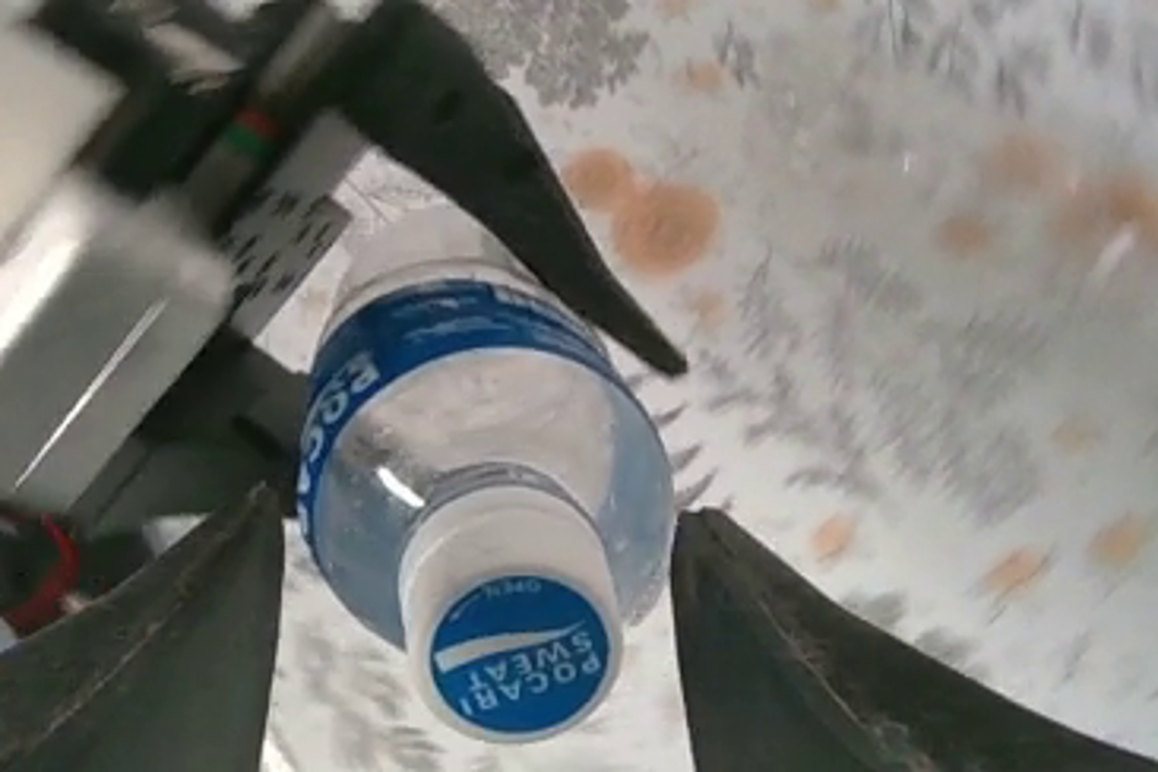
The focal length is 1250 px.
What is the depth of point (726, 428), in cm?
48.8
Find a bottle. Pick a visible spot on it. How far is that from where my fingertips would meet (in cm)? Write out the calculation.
Where the fingertips would meet: pixel (475, 528), depth ≈ 14.9 cm
Bottle: pixel (479, 431), depth ≈ 19.9 cm
Ahead = object depth − fingertip depth = 19.9 − 14.9 = 5.0 cm
Right of the fingertips ≈ 0.0 cm
Down from the fingertips ≈ -0.9 cm
Distance = √(ahead² + right² + down²) = √(5.0² + 0.0² + (-0.9)²) = 5.1 cm
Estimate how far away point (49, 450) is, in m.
0.154
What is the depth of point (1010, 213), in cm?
48.6
